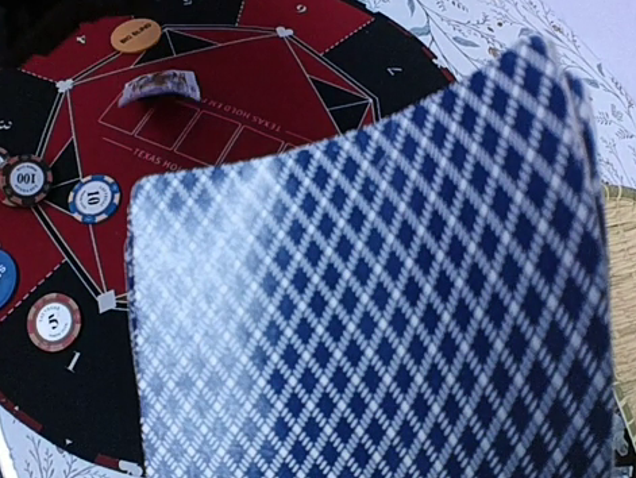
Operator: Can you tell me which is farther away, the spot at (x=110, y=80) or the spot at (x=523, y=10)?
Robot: the spot at (x=523, y=10)
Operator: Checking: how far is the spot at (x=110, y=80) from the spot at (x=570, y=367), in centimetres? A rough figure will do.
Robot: 40 centimetres
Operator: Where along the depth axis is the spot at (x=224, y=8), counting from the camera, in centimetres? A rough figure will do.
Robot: 41 centimetres
